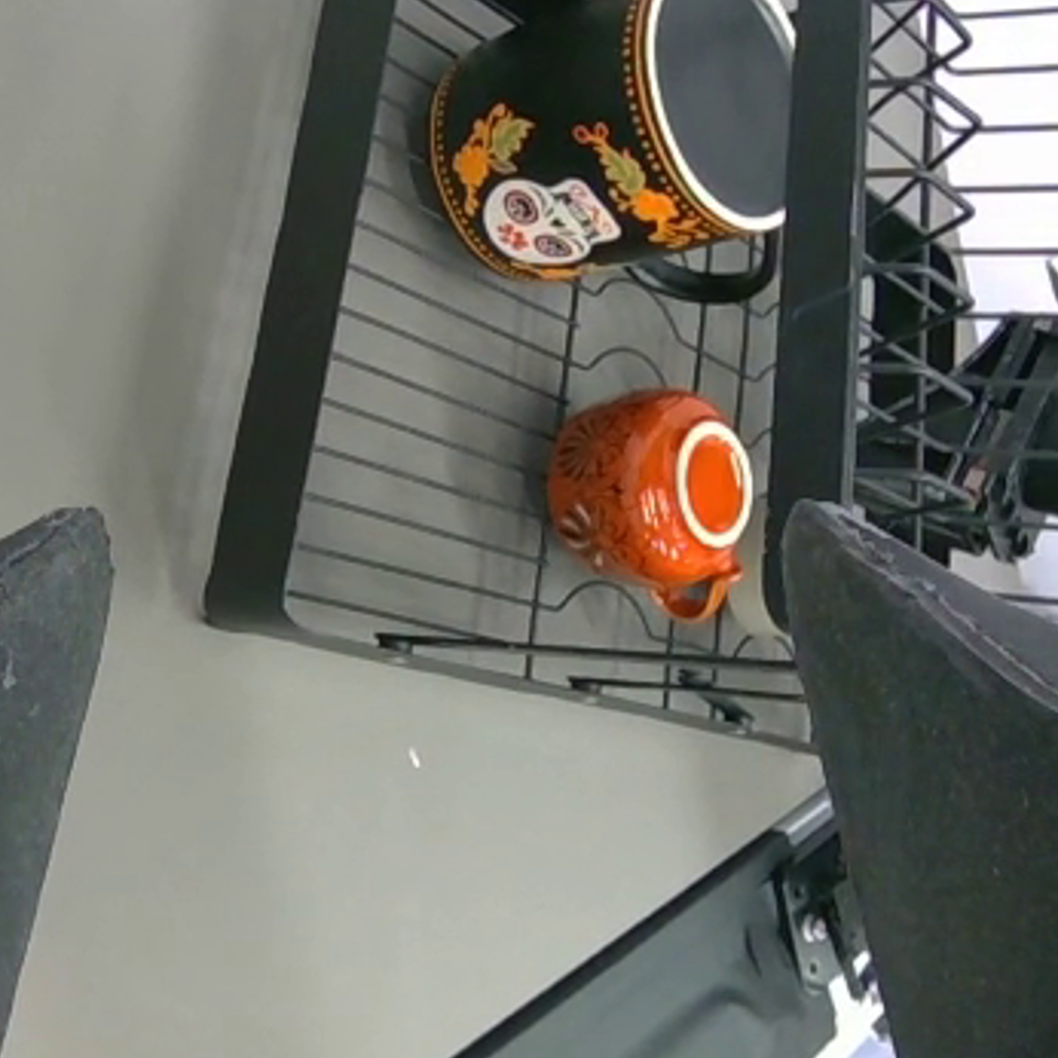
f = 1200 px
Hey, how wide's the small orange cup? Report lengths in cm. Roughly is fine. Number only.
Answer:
8
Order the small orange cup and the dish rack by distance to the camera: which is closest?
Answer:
small orange cup
